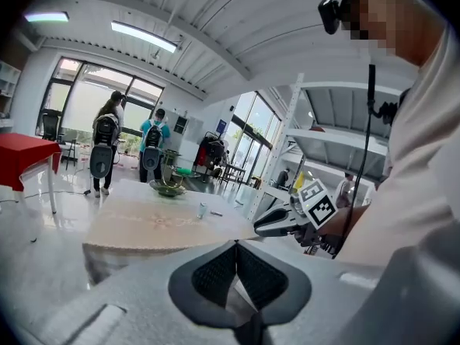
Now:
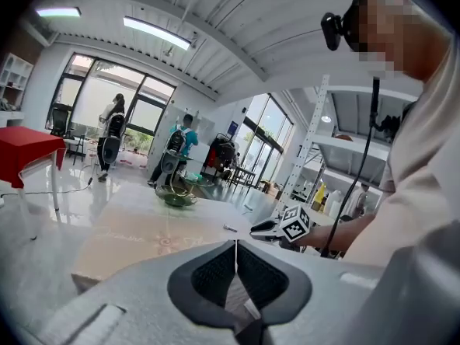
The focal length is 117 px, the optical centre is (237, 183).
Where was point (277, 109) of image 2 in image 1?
[265, 107]
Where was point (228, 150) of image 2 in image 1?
[218, 148]
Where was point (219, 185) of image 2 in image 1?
[210, 183]
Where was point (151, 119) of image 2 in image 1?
[140, 120]
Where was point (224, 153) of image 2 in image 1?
[214, 151]
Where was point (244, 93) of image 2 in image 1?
[230, 92]
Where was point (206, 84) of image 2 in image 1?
[193, 84]
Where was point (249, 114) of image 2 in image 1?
[236, 112]
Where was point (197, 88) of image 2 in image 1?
[185, 88]
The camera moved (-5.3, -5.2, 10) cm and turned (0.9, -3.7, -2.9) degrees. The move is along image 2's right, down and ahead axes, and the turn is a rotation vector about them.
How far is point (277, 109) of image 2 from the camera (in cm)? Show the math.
Same point in image 1: (265, 107)
Lens distortion: too large to triangulate
Depth ≈ 500.6 cm
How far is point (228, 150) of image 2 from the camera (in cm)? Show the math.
Same point in image 1: (218, 148)
Lens distortion: small
With the camera's turn undone = (218, 148) rotated by (-0.9, 3.7, 2.9) degrees = (227, 150)
Disparity in x = 227 − 228 = -1 px, too small to triangulate
Depth ≈ 340.0 cm
